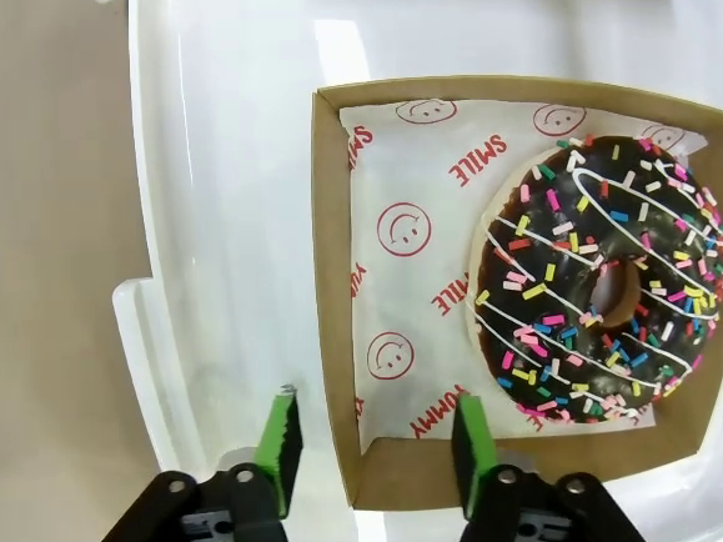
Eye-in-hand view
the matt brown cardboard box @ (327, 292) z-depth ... 13.3 centimetres
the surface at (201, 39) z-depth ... 13.5 centimetres
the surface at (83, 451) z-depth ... 18.2 centimetres
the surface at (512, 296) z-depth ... 12.0 centimetres
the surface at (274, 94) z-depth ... 14.0 centimetres
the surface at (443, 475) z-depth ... 15.1 centimetres
